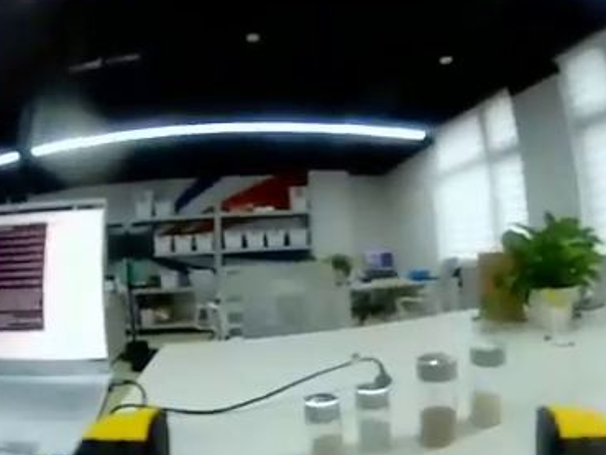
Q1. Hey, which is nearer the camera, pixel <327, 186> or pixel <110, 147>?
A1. Pixel <110, 147> is closer to the camera.

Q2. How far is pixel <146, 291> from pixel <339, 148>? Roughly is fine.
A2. Best guess: 3.8 m.

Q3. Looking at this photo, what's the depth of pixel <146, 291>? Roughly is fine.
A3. Its depth is about 4.7 m.

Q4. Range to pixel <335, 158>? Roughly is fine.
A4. About 5.6 m from the camera.

